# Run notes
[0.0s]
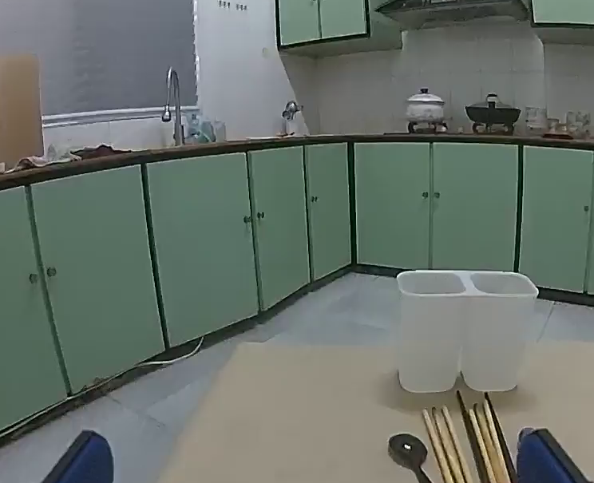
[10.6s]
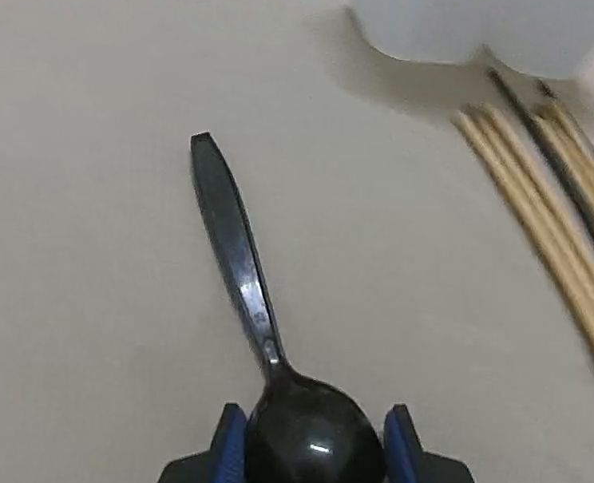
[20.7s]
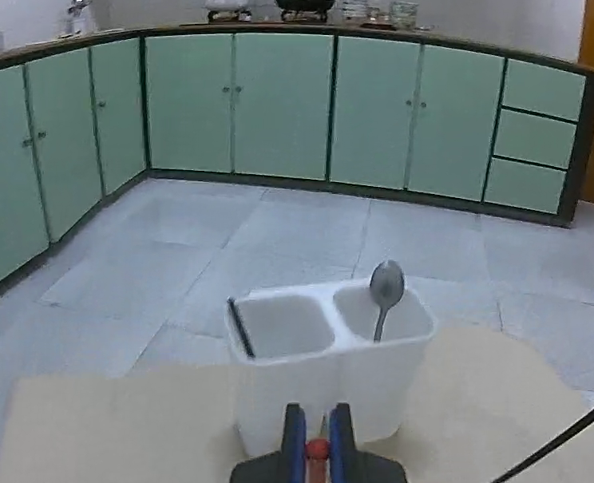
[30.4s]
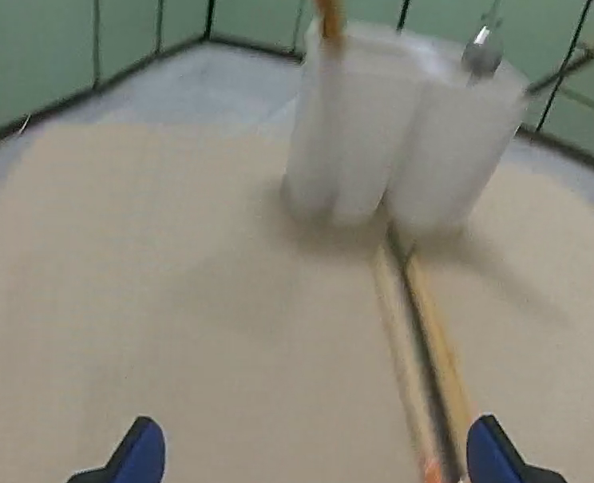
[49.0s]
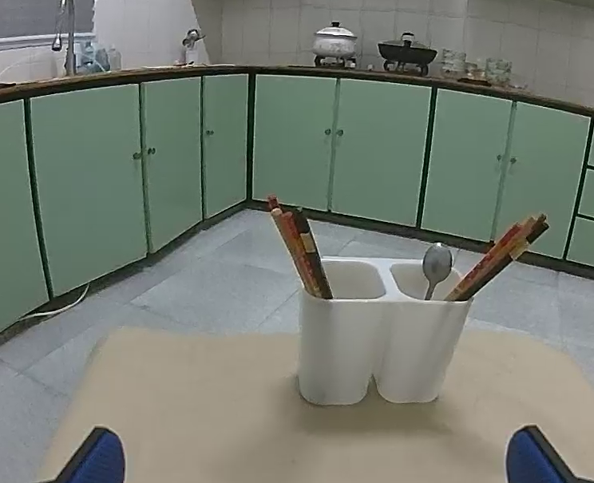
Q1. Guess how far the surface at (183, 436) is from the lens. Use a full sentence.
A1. As far as I can tell, the surface at (183, 436) is 0.39 metres from the camera.

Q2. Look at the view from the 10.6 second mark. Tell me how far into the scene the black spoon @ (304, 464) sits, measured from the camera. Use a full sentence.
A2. The black spoon @ (304, 464) appears at a camera distance of 0.11 metres.

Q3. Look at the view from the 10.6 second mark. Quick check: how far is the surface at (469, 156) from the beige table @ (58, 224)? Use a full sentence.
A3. The surface at (469, 156) and the beige table @ (58, 224) sit about 0.16 metres from each other.

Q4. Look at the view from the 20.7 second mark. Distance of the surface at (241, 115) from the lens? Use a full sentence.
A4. The range from the camera to the surface at (241, 115) is 2.26 metres.

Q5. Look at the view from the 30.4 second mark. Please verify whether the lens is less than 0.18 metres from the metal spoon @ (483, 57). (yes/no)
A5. no

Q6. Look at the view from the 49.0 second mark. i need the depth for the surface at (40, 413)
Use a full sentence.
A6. The camera is separated from the surface at (40, 413) by 1.08 metres.

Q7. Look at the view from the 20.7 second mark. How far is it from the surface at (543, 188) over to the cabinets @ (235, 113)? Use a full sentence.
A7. The straight-line distance between the surface at (543, 188) and the cabinets @ (235, 113) is 1.47 metres.

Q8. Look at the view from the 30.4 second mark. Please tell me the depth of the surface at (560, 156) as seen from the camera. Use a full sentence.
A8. Relative to the camera, the surface at (560, 156) sits at a depth of 2.00 metres.

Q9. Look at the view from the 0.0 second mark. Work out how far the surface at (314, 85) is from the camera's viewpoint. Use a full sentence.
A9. The image puts the surface at (314, 85) at a depth of 3.29 metres.

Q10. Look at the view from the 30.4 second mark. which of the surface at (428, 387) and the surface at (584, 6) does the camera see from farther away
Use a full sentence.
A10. Between the surface at (428, 387) and the surface at (584, 6), the greater distance from the camera belongs to the surface at (584, 6).

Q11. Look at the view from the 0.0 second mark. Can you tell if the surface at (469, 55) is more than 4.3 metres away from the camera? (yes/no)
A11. no

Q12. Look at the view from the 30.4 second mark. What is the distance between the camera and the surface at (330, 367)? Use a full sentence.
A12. The surface at (330, 367) appears at a camera distance of 0.24 metres.

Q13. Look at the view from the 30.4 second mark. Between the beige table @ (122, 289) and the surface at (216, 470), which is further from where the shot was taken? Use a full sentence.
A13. Comparing how far the surface at (216, 470) and the beige table @ (122, 289) are from the camera, the farther is the beige table @ (122, 289).

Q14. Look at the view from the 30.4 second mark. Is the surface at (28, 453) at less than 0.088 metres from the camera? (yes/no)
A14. no

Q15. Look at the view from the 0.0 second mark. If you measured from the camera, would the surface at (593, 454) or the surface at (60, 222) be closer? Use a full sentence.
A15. In the comparison between the surface at (593, 454) and the surface at (60, 222), the closer to the camera is the surface at (593, 454).

